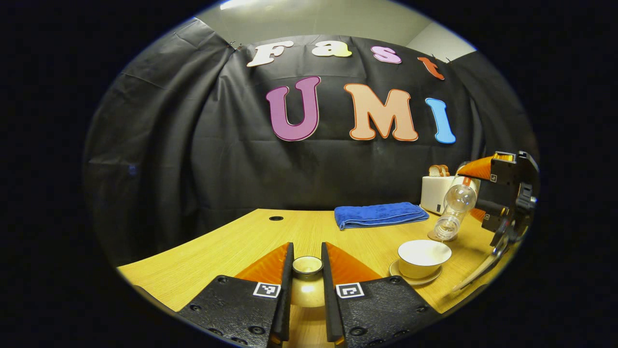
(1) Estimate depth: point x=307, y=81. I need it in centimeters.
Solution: roughly 52.1 centimeters
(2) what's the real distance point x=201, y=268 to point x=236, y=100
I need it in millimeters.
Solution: roughly 769 millimeters
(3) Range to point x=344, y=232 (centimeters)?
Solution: roughly 40.7 centimeters
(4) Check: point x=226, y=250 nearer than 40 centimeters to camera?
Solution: yes
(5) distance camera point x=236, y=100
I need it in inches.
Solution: roughly 24.3 inches
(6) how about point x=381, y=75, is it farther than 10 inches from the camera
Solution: yes
